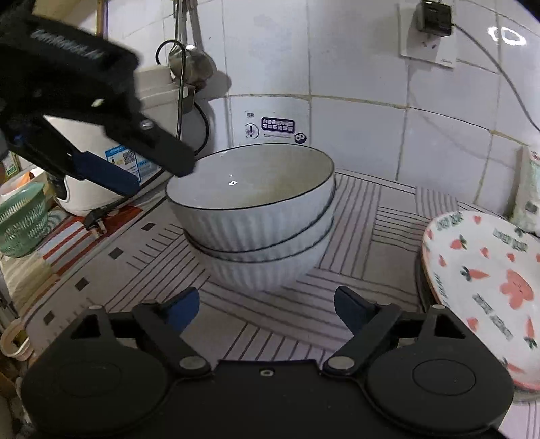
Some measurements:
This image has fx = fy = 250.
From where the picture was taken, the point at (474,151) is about 26.8 centimetres away.
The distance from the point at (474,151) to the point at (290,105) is 30.8 centimetres.
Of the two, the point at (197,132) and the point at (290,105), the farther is the point at (197,132).
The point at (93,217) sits 25.1 centimetres from the camera.
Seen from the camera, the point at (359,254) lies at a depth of 18.9 centimetres.
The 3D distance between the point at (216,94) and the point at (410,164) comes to 36.3 centimetres.
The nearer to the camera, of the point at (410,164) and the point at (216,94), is the point at (410,164).
